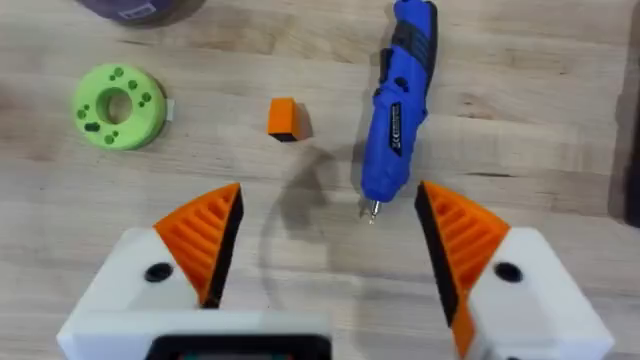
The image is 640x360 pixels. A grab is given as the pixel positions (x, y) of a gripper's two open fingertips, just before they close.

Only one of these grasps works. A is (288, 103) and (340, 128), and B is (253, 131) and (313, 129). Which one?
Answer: B

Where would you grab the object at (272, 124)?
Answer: [[260, 118], [306, 118]]

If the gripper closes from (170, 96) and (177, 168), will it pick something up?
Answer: No

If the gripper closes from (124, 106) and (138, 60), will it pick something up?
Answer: Yes

